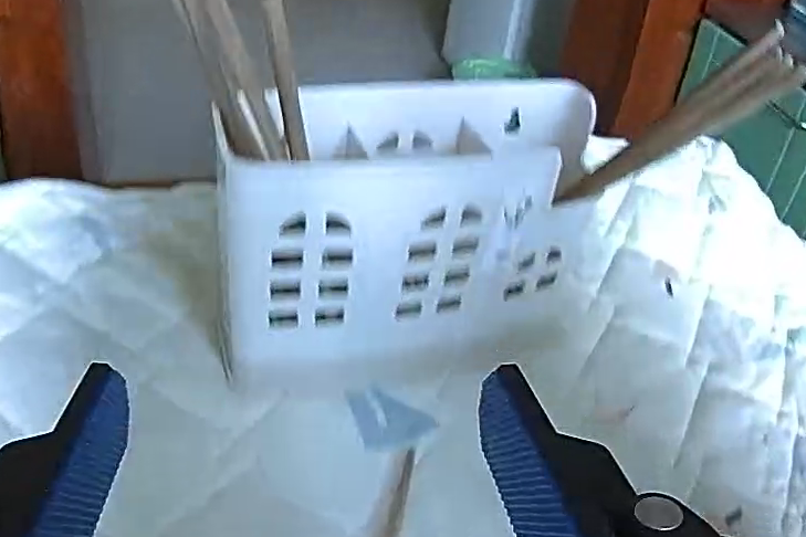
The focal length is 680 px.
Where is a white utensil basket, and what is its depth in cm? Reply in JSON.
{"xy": [404, 249], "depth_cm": 30.5}
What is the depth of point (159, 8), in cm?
294.4
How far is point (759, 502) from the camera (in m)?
0.287
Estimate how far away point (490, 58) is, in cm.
214.8
